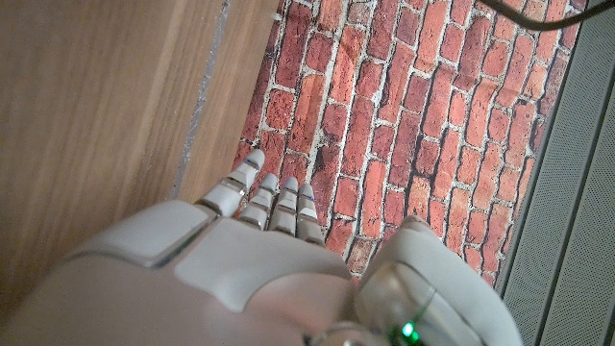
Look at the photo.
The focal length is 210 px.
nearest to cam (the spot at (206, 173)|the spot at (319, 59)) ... The spot at (206, 173)
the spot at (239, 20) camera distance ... 29 centimetres
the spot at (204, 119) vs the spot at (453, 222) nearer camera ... The spot at (204, 119)
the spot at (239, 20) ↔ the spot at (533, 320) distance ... 163 centimetres
